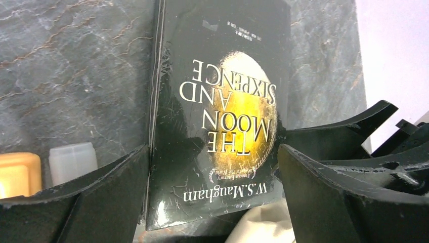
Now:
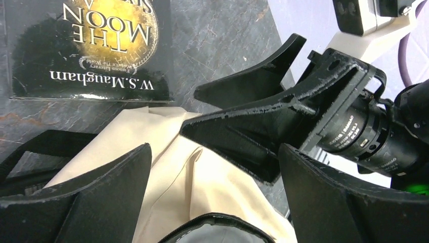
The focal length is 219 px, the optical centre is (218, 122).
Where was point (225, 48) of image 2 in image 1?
[322, 124]
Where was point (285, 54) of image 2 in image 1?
moved
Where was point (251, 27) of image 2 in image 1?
[346, 97]
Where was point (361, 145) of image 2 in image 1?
out of view
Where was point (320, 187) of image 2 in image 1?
on the gripper
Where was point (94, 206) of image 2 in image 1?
on the gripper
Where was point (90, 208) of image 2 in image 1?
on the gripper
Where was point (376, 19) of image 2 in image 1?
out of view
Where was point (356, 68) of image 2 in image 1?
out of view
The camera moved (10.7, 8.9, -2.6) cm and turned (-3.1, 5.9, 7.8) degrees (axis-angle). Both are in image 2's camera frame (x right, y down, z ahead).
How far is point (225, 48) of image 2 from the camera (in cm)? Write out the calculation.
Same point in image 1: (322, 124)
Lens distortion: small
With the camera's turn undone = (322, 124) rotated by (3.1, -5.9, -7.8) degrees = (294, 100)
Shift in x = 294 - 225 = 69 px
Pixels from centre = 294 - 218 = 76 px
Depth = (focal length · move right - pixels from centre · move ahead) / shift = (219 · 10.7 - 76 · (-2.6)) / 69 = (2343.3 - (-197.6)) / 69 = 2540.9 / 69 = 36.8 cm
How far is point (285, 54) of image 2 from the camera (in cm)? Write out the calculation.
Same point in image 1: it moved, so can't triangulate
Depth ≈ 21.3 cm
